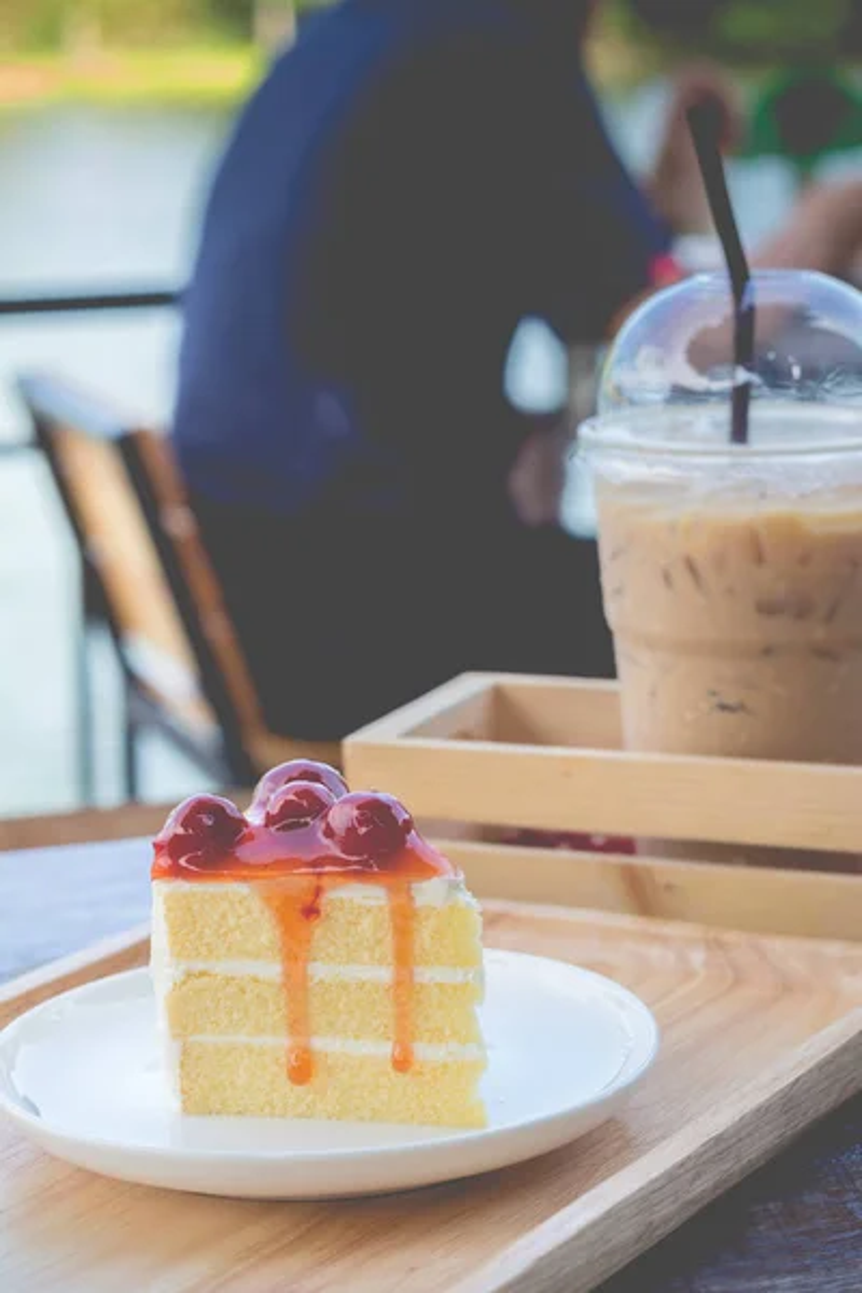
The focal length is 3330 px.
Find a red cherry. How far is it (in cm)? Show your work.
Pixel: (292, 776)
Edges: (255, 791), (337, 772)
Apparent span = √((337 − 255)² + (791 − 772)²) = 84 px
Physical span ≈ 2.2 cm
Depth = focal length × physical span / apparent span = 3330 × 2.2 / 84 = 87.2 cm
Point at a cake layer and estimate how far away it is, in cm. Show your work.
Pixel: (330, 936)
Edges: (154, 919), (477, 932)
Apparent span = √((477 − 154)² + (932 − 919)²) = 323 px
Physical span ≈ 8.3 cm
Depth = focal length × physical span / apparent span = 3330 × 8.3 / 323 = 85.6 cm
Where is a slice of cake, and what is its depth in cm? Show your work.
Pixel: (317, 960)
Edges: (197, 796), (442, 1123)
Apparent span = √((442 − 197)² + (1123 − 796)²) = 409 px
Physical span ≈ 10.5 cm
Depth = focal length × physical span / apparent span = 3330 × 10.5 / 409 = 85.5 cm
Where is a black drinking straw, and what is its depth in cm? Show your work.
Pixel: (731, 255)
Edges: (705, 104), (744, 440)
Apparent span = √((744 − 705)² + (440 − 104)²) = 338 px
Physical span ≈ 10.6 cm
Depth = focal length × physical span / apparent span = 3330 × 10.6 / 338 = 104.4 cm
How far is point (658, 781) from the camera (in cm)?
104.2
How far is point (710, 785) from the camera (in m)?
1.032
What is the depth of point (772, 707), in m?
1.069
